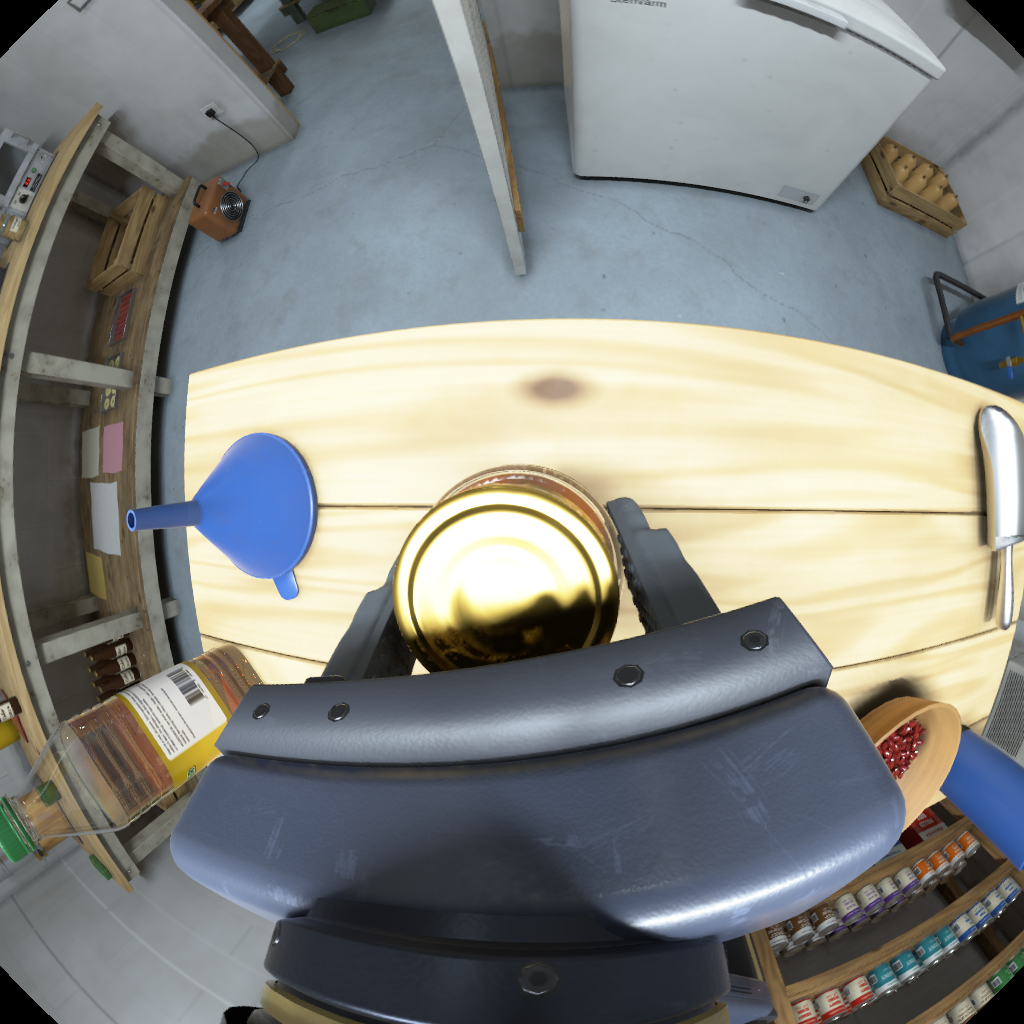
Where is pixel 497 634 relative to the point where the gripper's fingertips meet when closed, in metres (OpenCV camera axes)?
(-0.006, 0.019, -0.053)

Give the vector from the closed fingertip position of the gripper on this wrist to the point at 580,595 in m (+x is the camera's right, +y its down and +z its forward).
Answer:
(0.014, 0.008, -0.056)

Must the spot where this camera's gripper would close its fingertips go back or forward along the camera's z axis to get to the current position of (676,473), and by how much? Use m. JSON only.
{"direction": "forward", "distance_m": 0.090}

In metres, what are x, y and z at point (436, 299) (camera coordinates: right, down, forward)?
(-0.230, -0.648, 1.129)

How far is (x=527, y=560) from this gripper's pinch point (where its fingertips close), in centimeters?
5.5

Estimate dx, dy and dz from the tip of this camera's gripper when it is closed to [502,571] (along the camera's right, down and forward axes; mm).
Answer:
(-5, 2, -55)

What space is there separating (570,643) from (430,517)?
0.05 m

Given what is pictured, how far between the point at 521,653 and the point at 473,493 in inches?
1.70

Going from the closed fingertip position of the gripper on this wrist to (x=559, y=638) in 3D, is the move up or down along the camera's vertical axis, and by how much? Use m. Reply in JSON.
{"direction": "down", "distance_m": 0.019}

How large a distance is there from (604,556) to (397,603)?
2.15 inches

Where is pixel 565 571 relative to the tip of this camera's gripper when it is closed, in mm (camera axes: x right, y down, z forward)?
(11, 2, -56)

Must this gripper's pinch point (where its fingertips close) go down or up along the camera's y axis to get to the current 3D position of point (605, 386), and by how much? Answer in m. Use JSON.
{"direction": "up", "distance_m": 0.092}

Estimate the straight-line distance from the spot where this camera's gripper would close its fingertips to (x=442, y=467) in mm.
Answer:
126

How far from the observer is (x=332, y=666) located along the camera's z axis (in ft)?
0.32

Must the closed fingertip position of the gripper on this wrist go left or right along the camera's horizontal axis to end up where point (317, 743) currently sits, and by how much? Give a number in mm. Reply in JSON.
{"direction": "left", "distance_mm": 36}

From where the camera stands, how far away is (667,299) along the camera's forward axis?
1.04m

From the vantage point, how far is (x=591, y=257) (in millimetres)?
1061

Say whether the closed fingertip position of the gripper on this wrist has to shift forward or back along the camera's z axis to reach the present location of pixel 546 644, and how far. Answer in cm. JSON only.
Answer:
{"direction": "back", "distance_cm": 5.4}

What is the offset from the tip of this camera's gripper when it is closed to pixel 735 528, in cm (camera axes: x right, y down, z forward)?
(14.4, -0.2, 8.8)

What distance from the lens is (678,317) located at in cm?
104.6
